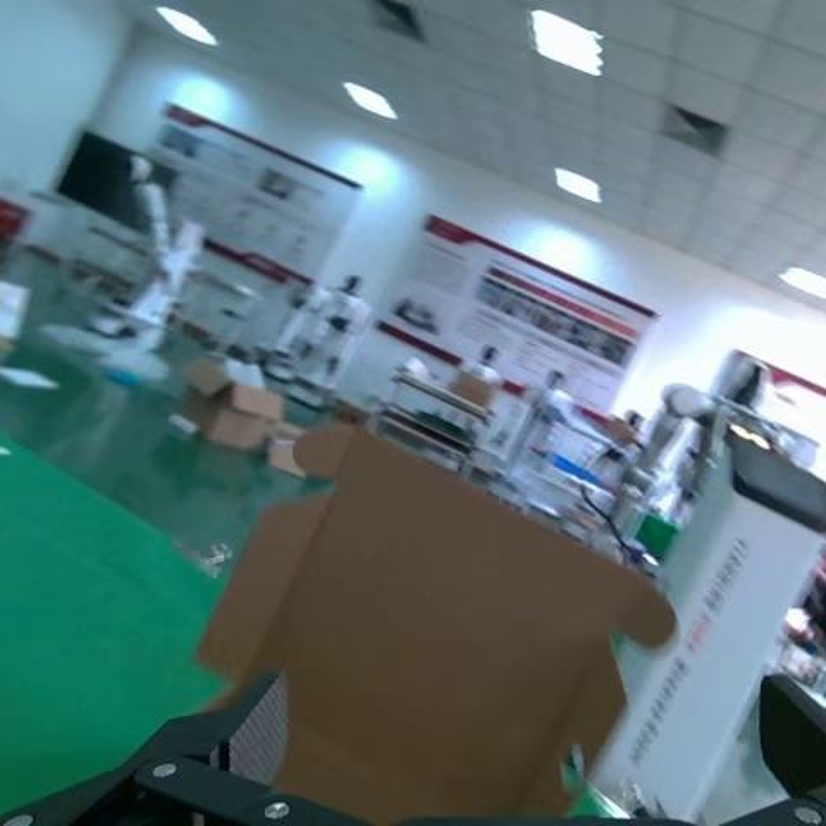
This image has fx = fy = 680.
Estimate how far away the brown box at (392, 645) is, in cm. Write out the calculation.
True span: about 28.8 cm
Opposite edges: (240, 562), (598, 757)
Apparent span = sqrt((598 - 240)^2 + (757 - 562)^2) = 408 px
Distance = focal length * true span / apparent span = 680 * 28.8 / 408 = 48.0 cm
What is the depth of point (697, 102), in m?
4.243
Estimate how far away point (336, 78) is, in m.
5.754
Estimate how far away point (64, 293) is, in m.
5.303
